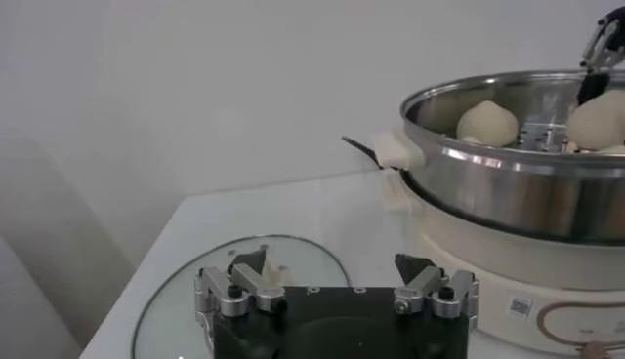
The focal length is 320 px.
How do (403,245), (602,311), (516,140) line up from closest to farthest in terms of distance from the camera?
(602,311) < (516,140) < (403,245)

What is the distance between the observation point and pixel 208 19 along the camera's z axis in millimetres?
566

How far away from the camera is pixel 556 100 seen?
436 millimetres

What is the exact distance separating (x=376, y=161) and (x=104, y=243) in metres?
0.677

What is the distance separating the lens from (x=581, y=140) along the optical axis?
0.357 meters

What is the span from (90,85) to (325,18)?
462 mm

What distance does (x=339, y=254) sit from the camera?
0.495 meters

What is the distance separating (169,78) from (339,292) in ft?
1.929

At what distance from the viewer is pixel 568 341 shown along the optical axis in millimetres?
299

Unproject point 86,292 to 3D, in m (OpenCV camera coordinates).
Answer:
(-0.602, 0.293, 0.840)

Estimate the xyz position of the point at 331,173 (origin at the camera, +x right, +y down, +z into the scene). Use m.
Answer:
(0.039, -0.018, 0.720)

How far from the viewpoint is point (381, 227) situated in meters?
0.538

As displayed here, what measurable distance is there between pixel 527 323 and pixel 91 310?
1.015 m

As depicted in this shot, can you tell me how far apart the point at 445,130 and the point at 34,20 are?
70.9cm

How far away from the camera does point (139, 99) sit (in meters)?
0.623

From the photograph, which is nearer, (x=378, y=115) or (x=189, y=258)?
(x=189, y=258)

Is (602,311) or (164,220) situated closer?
(602,311)

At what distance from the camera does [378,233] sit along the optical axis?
526mm

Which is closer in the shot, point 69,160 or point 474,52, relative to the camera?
point 474,52

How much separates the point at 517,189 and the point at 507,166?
21 millimetres

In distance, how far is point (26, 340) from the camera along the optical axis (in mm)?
647

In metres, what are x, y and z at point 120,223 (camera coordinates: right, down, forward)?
(-0.455, 0.101, 0.750)

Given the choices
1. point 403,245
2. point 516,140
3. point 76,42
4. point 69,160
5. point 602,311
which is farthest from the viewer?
point 69,160
